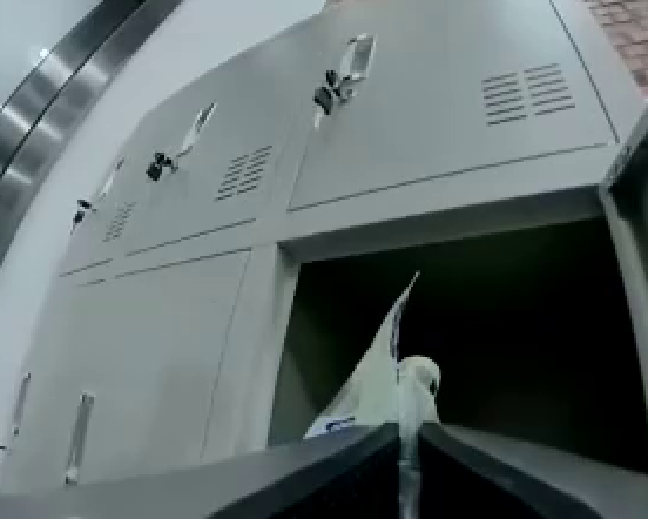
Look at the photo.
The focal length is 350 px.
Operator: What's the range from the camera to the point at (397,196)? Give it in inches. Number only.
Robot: 9.8
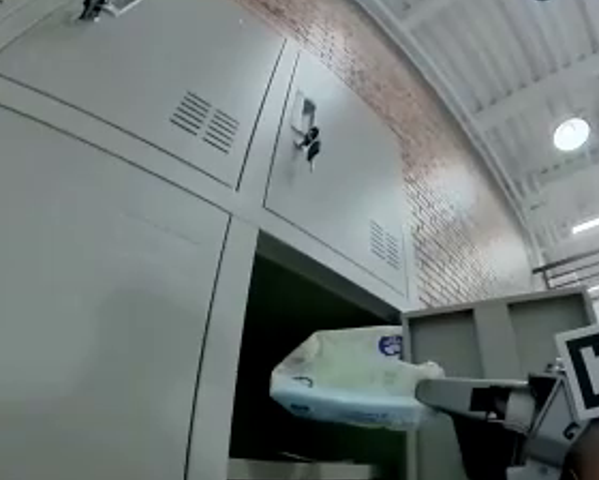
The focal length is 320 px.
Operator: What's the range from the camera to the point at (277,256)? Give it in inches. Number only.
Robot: 13.7
